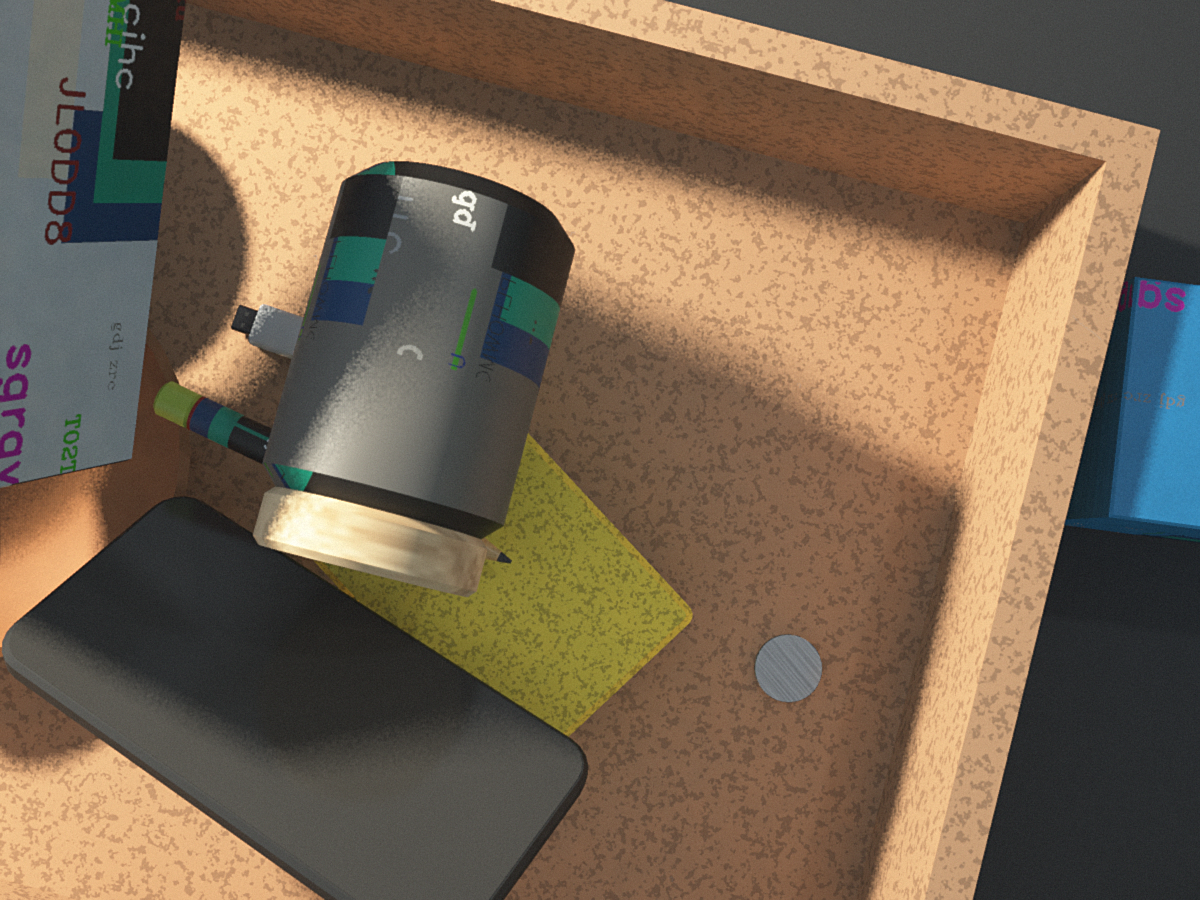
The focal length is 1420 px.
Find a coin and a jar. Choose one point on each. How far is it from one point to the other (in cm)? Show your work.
Coin: pixel (788, 668), depth ~ 43.4 cm
Jar: pixel (414, 375), depth ~ 33.6 cm
Offset across the image ~ 13.2 cm
Depth offset = 43.4 - 33.6 = 9.8 cm
Distance = sqrt(offset across the image**2 + depth offset**2) = sqrt(13.2**2 + 9.8**2) = 16.4 cm
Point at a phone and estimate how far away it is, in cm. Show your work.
Position in the image: (296, 714)
Edge pixels: (71, 576), (525, 868)
Size in pixels = sqrt((525 - 71)**2 + (868 - 576)**2) = 540 px
Physical size ~ 14.7 cm
Depth = focal length * physical size / size in pixels = 1420 * 14.7 / 540 = 38.7 cm
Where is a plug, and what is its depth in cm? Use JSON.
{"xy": [269, 328], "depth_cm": 43.5}
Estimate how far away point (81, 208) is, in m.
0.328
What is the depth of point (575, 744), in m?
0.379
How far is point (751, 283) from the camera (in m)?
0.444
